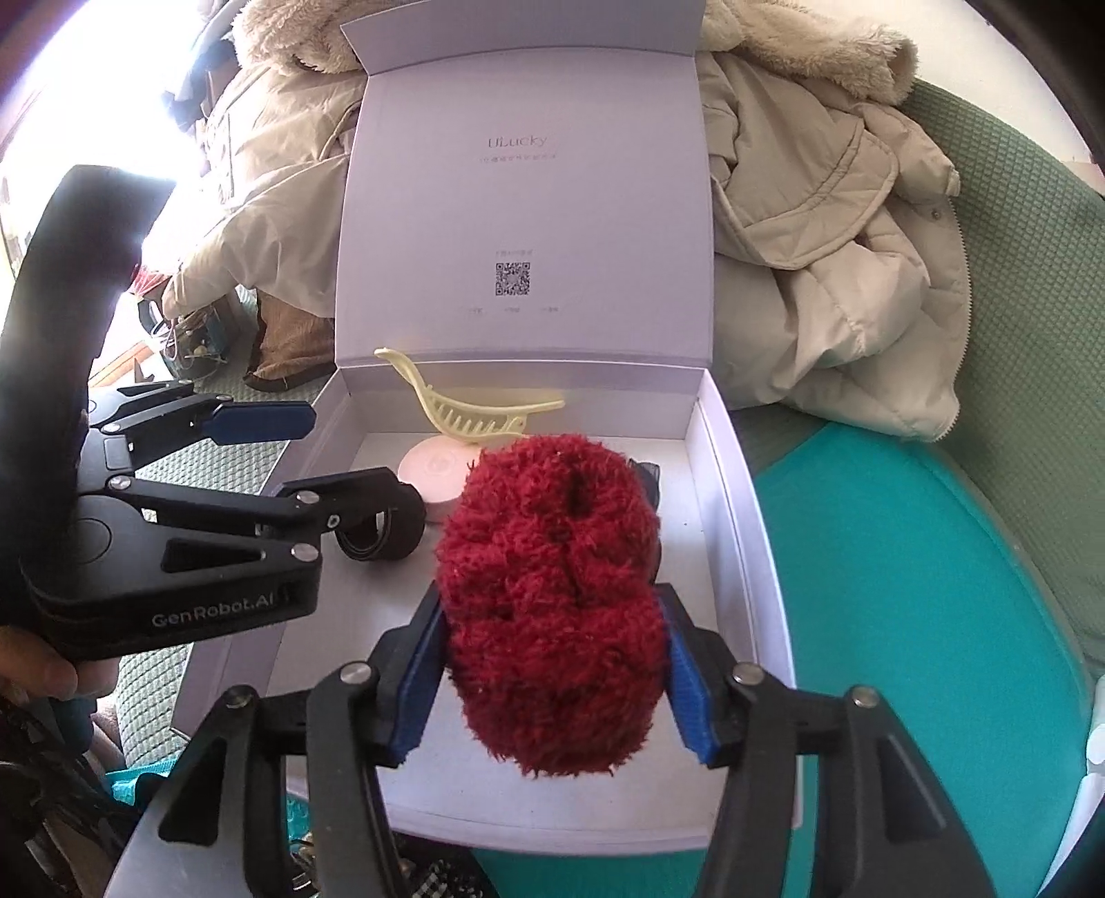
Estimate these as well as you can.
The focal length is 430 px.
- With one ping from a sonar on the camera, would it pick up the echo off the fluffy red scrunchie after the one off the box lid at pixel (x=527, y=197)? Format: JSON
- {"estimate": "no"}
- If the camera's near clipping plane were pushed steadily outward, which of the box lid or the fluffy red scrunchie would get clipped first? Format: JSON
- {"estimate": "the fluffy red scrunchie"}
